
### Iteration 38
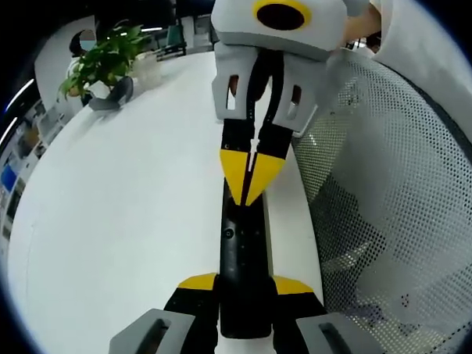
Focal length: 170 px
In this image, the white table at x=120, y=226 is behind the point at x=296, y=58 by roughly 2.4 inches.
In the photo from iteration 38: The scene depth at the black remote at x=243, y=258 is 4.5 inches.

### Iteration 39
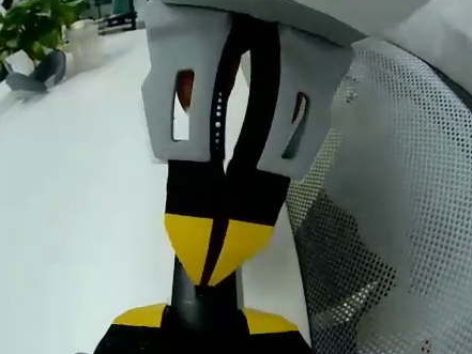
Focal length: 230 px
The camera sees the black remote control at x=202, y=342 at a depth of 3.5 inches.
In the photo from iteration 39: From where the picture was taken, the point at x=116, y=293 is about 4.4 inches away.
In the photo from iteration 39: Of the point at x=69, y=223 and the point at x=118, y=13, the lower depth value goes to the point at x=69, y=223.
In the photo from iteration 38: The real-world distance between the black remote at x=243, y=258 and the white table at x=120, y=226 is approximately 5.6 inches.
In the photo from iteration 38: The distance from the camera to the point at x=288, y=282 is 3.2 inches.
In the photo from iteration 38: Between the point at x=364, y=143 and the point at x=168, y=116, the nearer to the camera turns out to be the point at x=364, y=143.
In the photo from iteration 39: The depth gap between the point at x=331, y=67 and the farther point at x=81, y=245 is 2.1 inches.
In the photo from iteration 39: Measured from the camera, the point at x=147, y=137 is 9.2 inches away.
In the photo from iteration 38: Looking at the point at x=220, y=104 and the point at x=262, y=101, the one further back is the point at x=262, y=101.
